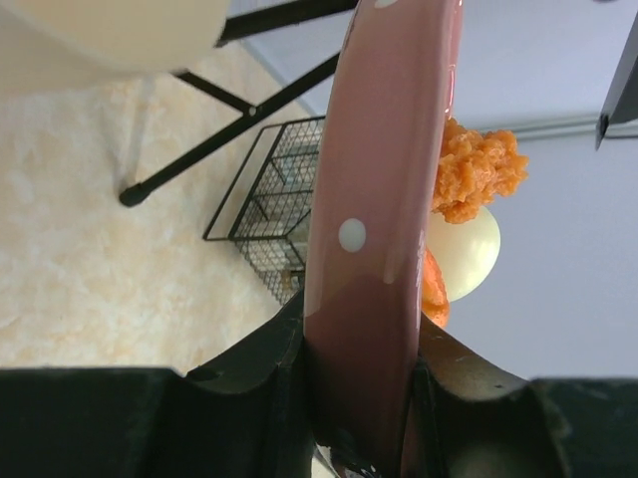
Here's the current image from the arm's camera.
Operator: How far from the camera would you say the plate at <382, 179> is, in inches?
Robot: It's roughly 3.2 in from the lens.
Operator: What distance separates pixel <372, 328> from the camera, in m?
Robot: That's 0.085 m.
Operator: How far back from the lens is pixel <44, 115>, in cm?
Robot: 36.4 cm from the camera.
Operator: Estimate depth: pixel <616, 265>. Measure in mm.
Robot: The camera is 753 mm from pixel <616, 265>.
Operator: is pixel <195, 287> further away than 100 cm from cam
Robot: nope
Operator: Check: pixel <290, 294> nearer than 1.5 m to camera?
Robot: yep
